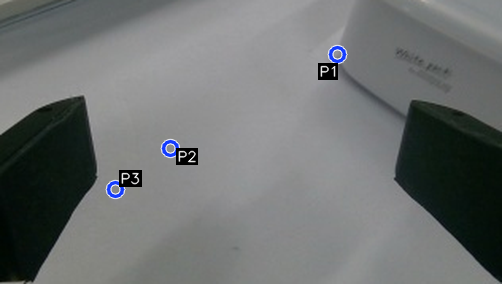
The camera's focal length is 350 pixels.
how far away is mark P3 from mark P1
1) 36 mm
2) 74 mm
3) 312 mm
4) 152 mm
4

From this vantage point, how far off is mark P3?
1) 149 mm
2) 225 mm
1

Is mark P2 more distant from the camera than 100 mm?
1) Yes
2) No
1

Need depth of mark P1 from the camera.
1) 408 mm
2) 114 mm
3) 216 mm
3

